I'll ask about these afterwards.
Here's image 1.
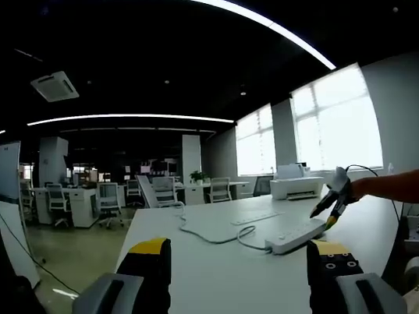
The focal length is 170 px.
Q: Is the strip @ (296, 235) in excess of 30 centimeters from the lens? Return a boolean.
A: True
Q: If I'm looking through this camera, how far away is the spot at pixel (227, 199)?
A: I'd say 347.7 centimeters.
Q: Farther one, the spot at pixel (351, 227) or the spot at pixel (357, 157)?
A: The spot at pixel (357, 157), by depth.
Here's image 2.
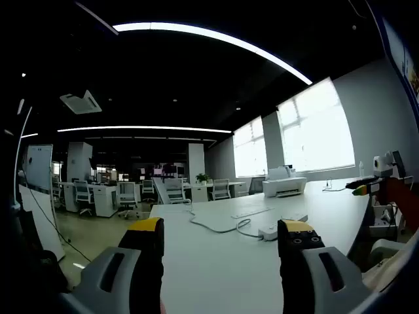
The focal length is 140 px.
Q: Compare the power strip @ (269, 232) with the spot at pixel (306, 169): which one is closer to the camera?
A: Going with the power strip @ (269, 232).
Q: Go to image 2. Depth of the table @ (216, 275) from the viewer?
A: Somewhere near 22.2 centimeters.
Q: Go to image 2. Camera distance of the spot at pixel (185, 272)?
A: Roughly 22.7 centimeters from the viewpoint.
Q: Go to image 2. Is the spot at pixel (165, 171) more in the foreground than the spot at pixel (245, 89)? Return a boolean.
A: False
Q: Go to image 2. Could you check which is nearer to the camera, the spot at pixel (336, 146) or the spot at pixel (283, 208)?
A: Looks like the spot at pixel (283, 208).
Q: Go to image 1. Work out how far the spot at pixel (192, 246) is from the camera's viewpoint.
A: It's 44.4 centimeters away.
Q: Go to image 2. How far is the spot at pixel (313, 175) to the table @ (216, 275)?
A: Close to 295.1 centimeters.
